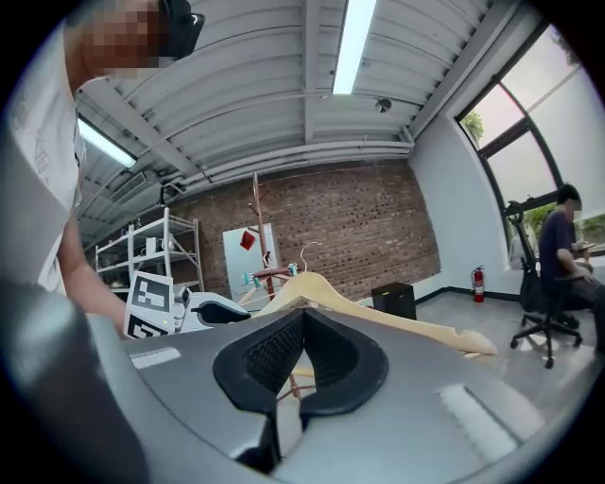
- which is nearer, the point at x=190, y=267 or the stand at x=262, y=242
- The stand at x=262, y=242.
- So how far away from us is the point at x=214, y=161 in this picture?
- ~1.93 m.
- How far does the point at x=320, y=117 lie from the point of view of this shot?
- ~1.61 m.
